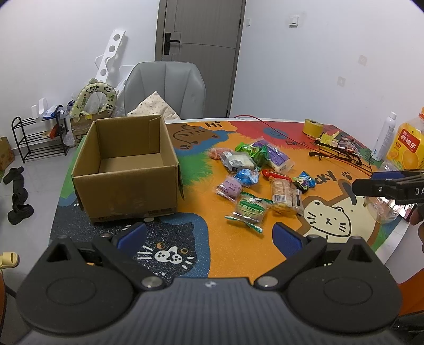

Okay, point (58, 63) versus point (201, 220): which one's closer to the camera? point (201, 220)
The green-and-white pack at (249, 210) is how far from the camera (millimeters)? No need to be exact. 326
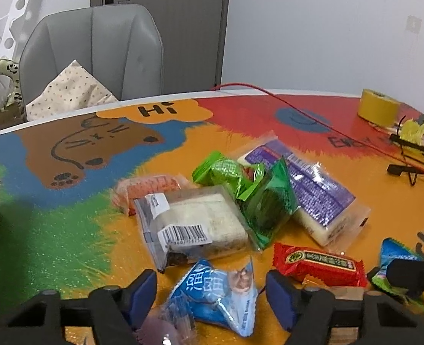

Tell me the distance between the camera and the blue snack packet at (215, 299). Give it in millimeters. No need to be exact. 136
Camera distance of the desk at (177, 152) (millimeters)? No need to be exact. 311
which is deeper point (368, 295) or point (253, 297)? point (253, 297)
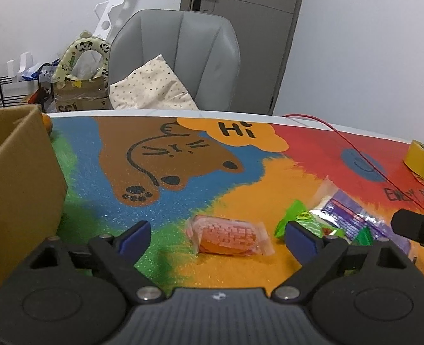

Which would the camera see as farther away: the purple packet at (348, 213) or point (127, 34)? point (127, 34)
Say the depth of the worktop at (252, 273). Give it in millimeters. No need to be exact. 172
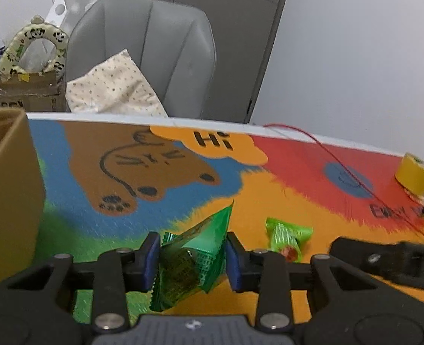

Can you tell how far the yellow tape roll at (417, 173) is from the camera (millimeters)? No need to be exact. 423
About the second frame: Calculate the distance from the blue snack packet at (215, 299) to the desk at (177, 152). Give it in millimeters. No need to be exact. 199
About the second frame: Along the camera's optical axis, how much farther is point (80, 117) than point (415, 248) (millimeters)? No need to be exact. 167
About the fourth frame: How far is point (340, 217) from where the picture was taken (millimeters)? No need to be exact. 322
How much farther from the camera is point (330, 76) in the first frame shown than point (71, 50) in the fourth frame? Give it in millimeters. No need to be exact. 193
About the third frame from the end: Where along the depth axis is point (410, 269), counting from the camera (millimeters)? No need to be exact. 138
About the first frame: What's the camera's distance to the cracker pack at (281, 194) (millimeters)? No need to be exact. 363
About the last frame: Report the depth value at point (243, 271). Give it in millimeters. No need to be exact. 104
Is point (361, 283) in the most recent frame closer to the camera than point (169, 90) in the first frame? Yes
